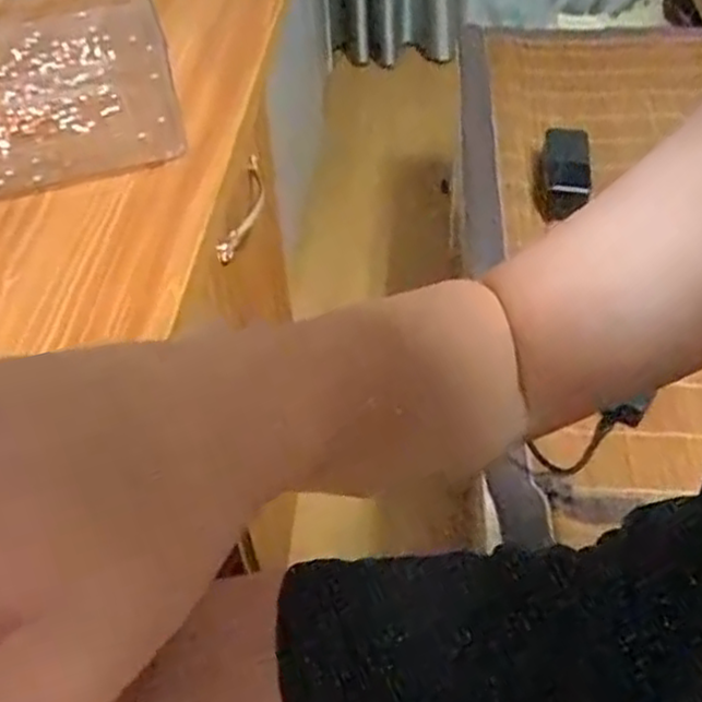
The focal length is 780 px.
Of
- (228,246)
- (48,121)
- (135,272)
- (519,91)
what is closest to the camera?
(135,272)

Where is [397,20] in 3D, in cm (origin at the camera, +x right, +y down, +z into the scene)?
(11.8, -83.1, 194.9)

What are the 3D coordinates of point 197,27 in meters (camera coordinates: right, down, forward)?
(-0.127, -0.267, 0.636)

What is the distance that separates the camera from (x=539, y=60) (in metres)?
1.122

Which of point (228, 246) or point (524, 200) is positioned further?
point (524, 200)

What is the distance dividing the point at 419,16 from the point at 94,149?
5.639 feet

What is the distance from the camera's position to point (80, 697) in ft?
0.480

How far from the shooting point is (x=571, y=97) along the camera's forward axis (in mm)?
1074

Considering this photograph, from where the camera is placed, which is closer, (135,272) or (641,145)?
(135,272)

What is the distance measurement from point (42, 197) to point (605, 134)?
2.621ft

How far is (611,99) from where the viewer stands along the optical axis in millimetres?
1088

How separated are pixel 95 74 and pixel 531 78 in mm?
676

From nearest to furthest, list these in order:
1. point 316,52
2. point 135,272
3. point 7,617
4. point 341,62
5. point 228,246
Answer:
1. point 7,617
2. point 135,272
3. point 228,246
4. point 316,52
5. point 341,62

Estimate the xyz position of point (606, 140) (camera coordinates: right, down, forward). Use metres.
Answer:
(0.338, -0.279, 1.040)

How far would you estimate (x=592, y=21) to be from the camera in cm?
179.9

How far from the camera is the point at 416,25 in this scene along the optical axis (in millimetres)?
2021

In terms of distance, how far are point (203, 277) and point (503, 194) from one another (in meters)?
0.585

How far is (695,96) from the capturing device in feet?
3.712

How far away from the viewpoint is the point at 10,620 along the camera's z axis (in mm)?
138

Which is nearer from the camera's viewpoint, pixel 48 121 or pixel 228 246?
pixel 48 121

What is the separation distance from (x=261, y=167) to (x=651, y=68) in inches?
28.47

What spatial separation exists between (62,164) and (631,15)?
65.68 inches

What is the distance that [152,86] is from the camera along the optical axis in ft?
1.837
